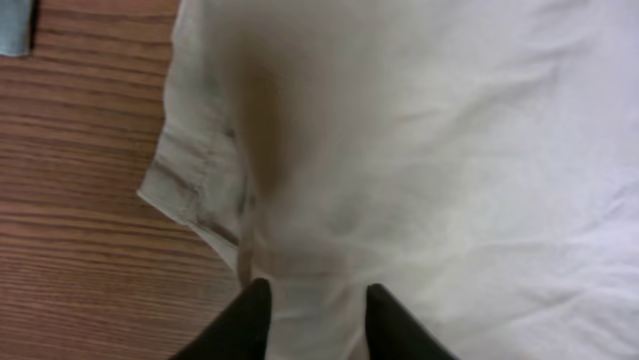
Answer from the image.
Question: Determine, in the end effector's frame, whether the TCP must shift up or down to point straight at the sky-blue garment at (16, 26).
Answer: up

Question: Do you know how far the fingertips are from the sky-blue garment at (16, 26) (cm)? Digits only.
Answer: 18.1

